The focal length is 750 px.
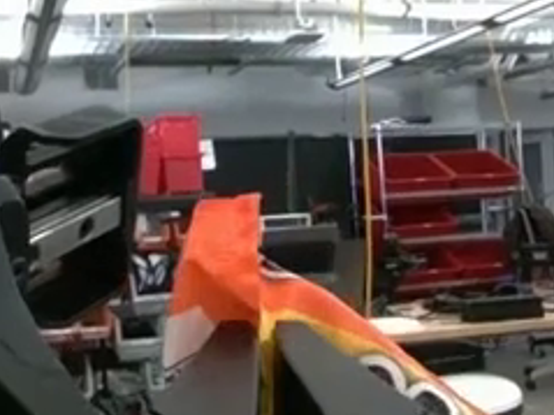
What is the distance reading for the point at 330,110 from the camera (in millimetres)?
5364

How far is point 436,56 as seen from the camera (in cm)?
555.5

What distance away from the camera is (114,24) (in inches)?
188.96

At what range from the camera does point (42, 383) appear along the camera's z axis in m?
0.123

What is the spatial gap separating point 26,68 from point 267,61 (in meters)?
1.659

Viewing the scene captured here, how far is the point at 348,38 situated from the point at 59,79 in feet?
6.644

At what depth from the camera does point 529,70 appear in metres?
5.591

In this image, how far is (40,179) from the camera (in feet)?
0.601

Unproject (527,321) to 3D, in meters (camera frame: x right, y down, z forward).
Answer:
(0.789, 0.364, 2.486)

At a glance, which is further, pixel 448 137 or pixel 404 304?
pixel 448 137

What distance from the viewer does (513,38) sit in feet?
18.015

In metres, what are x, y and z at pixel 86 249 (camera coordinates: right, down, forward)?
(-0.053, 0.011, 0.200)

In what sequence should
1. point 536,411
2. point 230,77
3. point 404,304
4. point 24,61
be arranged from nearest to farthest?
point 404,304 < point 536,411 < point 24,61 < point 230,77

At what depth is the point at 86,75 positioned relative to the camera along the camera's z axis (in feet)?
16.420

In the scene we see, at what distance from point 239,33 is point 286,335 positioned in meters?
5.065

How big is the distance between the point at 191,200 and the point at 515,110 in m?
3.971

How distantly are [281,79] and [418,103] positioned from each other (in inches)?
40.06

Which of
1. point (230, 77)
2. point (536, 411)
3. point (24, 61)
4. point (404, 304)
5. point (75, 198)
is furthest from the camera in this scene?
point (230, 77)

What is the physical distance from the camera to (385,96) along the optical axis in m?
5.533

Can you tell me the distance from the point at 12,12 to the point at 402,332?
10.563ft

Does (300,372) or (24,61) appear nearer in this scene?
(300,372)

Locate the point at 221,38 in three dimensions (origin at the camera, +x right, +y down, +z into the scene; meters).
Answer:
(-0.387, -1.130, 4.991)

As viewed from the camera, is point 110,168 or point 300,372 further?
point 110,168
